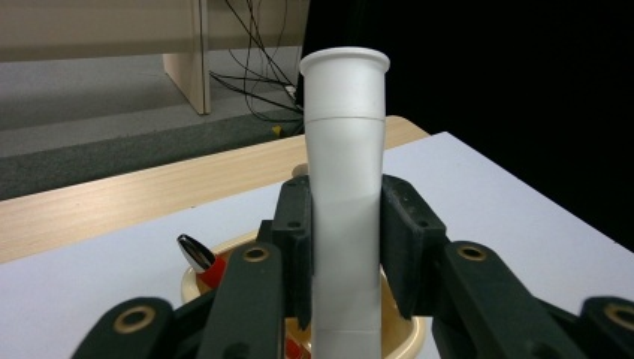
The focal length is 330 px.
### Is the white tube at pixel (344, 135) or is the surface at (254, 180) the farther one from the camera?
The surface at (254, 180), I'd say.

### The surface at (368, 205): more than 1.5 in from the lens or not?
Yes.

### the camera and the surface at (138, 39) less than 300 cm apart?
Yes.

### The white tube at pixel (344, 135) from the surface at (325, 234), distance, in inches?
That's roughly 1.1 in.

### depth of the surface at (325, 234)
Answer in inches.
It's roughly 3.6 in from the lens.

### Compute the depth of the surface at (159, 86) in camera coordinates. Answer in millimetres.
I'd estimate 1971 mm.

